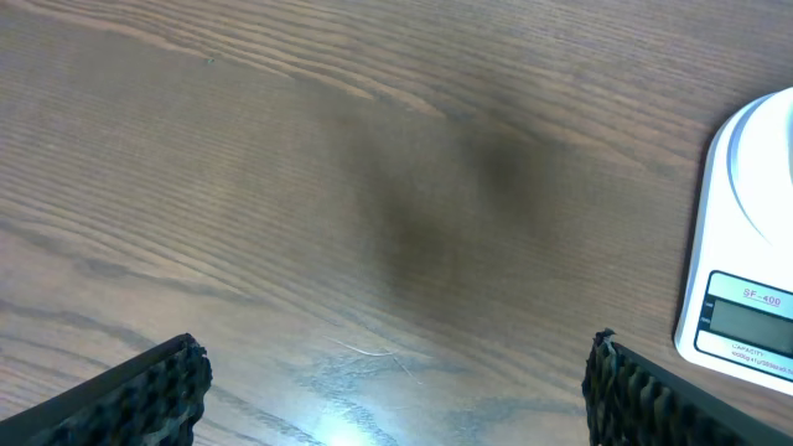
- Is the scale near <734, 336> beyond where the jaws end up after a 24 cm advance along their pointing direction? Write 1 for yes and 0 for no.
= 0
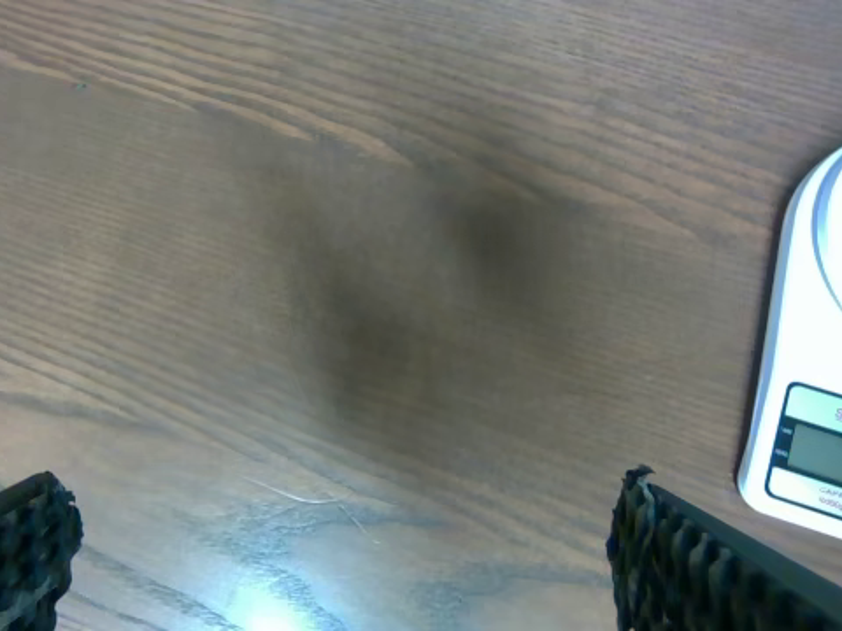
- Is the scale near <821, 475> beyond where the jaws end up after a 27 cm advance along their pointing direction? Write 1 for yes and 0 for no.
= 0
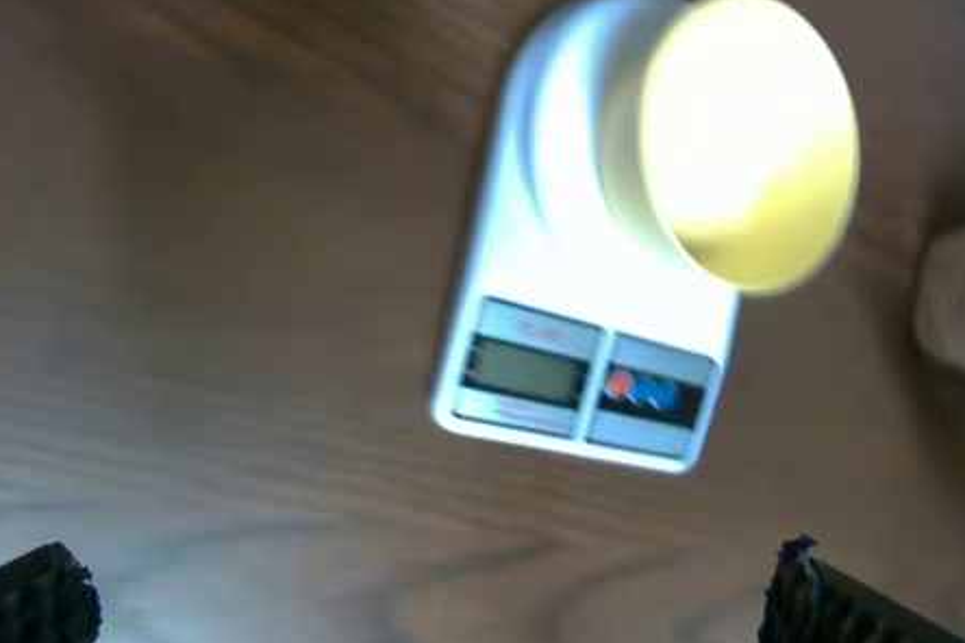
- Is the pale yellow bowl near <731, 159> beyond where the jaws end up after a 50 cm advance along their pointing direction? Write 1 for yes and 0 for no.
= 0
